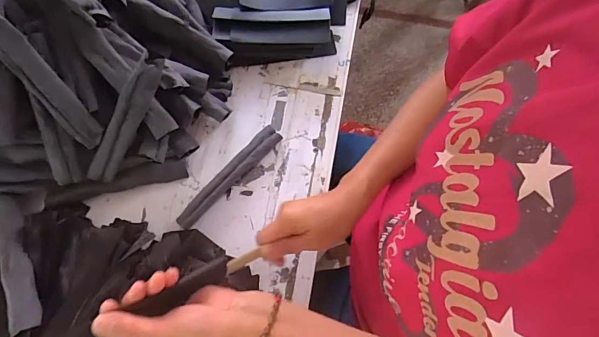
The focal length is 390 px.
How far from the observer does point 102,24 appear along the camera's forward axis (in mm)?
472

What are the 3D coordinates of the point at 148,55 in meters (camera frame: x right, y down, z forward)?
(-0.186, -0.138, 0.480)

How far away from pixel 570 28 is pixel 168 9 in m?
0.51

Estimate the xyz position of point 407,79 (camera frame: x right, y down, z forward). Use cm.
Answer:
(44.2, -36.5, 160.8)

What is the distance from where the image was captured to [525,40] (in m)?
0.30

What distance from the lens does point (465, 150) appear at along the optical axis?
0.31 m

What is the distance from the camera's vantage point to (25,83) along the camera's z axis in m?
0.46

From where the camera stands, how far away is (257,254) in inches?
16.98

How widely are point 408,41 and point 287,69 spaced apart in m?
1.17

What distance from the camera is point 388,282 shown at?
364 millimetres

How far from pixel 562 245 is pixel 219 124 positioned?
1.531 feet

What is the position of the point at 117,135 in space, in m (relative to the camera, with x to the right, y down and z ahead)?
(-0.233, -0.043, 0.503)

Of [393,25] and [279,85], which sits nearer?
[279,85]

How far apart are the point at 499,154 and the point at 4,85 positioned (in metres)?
0.53

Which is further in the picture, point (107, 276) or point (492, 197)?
point (107, 276)

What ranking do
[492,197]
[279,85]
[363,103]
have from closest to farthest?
[492,197] < [279,85] < [363,103]

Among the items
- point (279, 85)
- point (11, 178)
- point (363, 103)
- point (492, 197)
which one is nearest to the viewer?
point (492, 197)

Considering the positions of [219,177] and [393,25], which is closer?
[219,177]

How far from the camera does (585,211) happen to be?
21.9cm

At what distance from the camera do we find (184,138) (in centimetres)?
56.5

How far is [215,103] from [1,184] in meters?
0.29

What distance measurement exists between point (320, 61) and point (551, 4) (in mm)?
387

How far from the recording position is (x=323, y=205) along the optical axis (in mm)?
439
